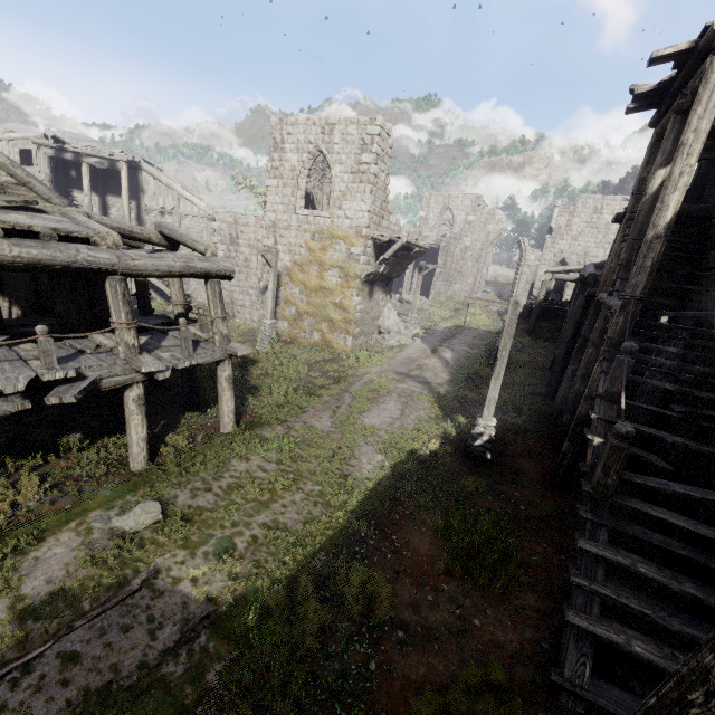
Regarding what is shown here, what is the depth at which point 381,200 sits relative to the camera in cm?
1869

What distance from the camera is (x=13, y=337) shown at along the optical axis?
805 cm

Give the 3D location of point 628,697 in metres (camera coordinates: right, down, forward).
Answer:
(3.62, 4.55, 4.78)

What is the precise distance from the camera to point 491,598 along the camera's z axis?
636cm

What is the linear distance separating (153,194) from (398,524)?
2882cm

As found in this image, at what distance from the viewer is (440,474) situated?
9.87 m

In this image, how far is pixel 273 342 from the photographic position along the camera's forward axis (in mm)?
18422

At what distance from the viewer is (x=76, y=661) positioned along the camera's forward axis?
4586 mm

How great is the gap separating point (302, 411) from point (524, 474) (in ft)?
23.5

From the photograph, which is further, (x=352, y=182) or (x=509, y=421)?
(x=352, y=182)

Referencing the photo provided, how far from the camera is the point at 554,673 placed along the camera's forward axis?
498cm

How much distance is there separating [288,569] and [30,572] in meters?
4.01

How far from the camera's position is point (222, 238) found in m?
22.5

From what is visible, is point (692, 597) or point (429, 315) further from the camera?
point (429, 315)

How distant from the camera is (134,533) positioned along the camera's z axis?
6.53 meters

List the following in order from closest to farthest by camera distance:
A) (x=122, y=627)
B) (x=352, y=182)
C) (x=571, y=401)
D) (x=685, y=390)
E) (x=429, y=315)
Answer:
(x=122, y=627) → (x=685, y=390) → (x=571, y=401) → (x=352, y=182) → (x=429, y=315)

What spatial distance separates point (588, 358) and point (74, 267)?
13241 mm

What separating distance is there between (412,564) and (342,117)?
18483mm

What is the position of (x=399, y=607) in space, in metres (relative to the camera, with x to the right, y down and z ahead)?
(0.70, 4.20, 6.01)

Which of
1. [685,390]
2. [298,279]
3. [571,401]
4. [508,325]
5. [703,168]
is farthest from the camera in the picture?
[298,279]

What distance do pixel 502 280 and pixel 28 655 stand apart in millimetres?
58048

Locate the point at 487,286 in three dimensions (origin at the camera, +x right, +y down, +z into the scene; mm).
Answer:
(17600, -9593, 48344)

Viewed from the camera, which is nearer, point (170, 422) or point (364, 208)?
point (170, 422)
